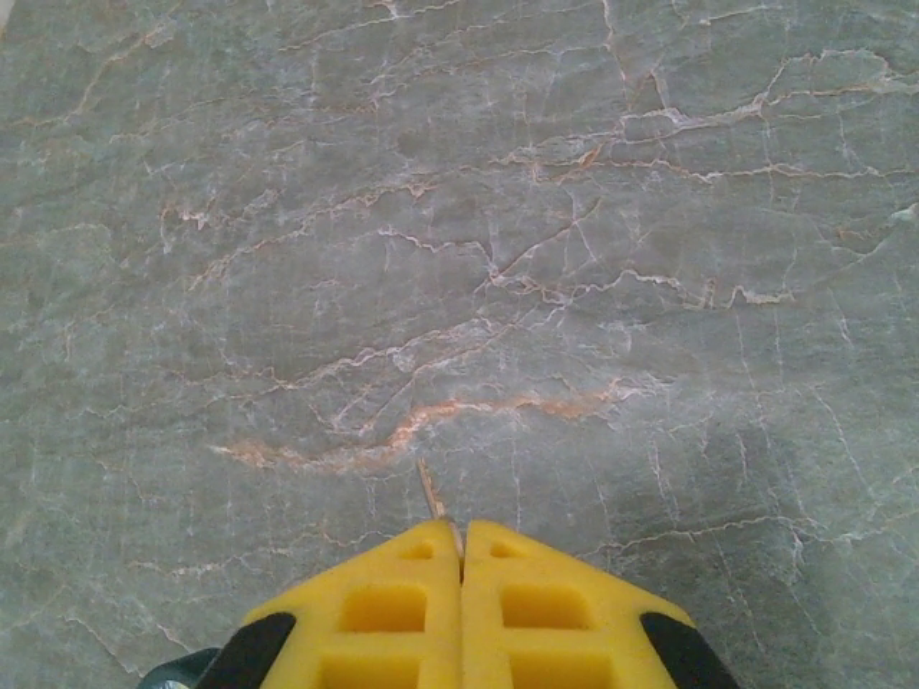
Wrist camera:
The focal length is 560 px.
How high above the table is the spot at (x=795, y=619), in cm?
It's 0 cm up.
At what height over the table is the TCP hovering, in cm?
The drop is 9 cm.
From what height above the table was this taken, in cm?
It's 18 cm up.
